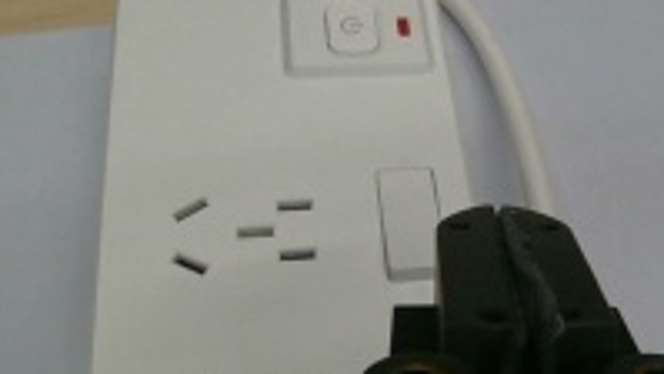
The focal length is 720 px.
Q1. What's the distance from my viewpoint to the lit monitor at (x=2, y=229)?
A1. I don't see any lit monitor in this image.

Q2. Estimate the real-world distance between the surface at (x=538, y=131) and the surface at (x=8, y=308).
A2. 15.1cm

